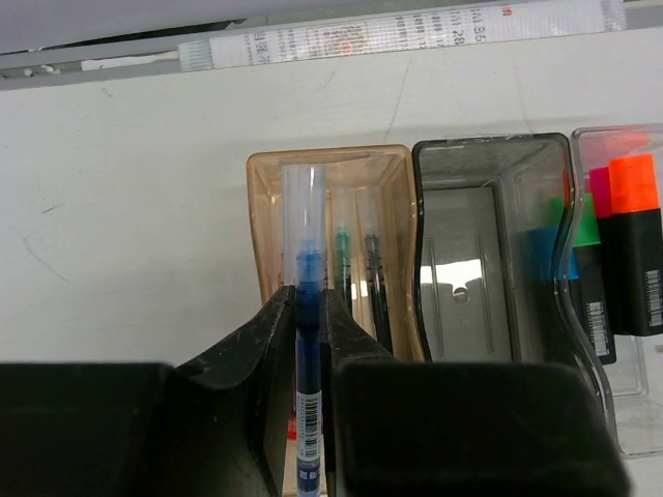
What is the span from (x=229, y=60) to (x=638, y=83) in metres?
0.280

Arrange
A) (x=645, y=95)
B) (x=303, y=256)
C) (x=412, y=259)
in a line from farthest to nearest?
(x=645, y=95) > (x=412, y=259) > (x=303, y=256)

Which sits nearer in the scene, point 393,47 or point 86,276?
point 86,276

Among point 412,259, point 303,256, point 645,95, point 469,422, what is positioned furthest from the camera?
point 645,95

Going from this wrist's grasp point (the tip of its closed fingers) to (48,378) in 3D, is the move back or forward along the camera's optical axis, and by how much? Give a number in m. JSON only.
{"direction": "back", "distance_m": 0.116}

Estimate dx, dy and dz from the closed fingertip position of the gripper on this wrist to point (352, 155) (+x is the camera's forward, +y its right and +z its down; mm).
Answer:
(49, 20, -64)

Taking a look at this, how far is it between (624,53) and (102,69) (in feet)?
1.172

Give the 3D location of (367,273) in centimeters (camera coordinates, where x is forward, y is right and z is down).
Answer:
(24.9, 2.7, 1.3)

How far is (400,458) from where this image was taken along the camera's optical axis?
0.097 ft

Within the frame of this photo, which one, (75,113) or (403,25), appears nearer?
(75,113)

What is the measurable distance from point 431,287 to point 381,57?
157mm

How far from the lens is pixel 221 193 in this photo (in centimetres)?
25.9

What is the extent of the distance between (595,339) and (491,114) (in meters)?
0.155

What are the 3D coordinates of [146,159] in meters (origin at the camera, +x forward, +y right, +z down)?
(0.260, -0.114, -0.059)

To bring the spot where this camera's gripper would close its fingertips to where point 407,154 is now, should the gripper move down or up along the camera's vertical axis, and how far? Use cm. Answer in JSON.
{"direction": "up", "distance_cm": 6.4}

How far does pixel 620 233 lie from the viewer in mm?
236

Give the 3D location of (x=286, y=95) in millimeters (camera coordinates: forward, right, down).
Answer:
(267, -24, -103)

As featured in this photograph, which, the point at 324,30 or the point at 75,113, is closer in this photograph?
the point at 75,113

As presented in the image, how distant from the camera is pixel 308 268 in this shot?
0.472 ft

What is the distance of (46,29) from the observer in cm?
26.8

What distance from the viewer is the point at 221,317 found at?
0.251 m

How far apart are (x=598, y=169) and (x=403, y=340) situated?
0.159 m

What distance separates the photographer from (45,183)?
256mm

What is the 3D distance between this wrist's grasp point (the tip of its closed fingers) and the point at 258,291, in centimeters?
11.0

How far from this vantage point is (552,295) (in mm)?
223

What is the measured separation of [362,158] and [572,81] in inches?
7.20

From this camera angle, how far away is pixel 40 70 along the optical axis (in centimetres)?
27.2
